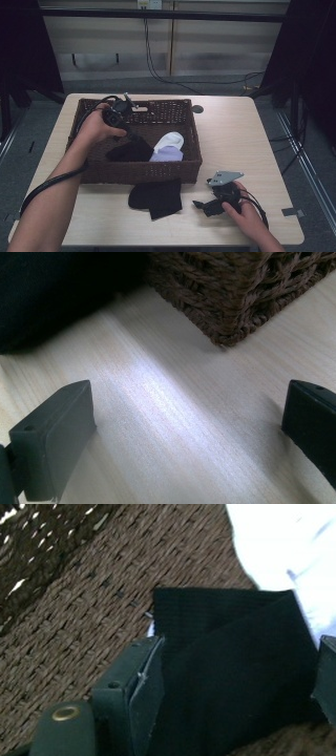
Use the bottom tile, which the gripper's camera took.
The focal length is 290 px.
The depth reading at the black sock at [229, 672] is eighteen centimetres.
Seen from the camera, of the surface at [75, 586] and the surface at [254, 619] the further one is the surface at [75, 586].
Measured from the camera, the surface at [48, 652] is twenty-one centimetres away.
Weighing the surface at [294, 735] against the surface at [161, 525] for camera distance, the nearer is the surface at [294, 735].
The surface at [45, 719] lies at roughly seven centimetres from the camera.
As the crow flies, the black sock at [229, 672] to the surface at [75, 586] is twelve centimetres.
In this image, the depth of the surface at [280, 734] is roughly eighteen centimetres.
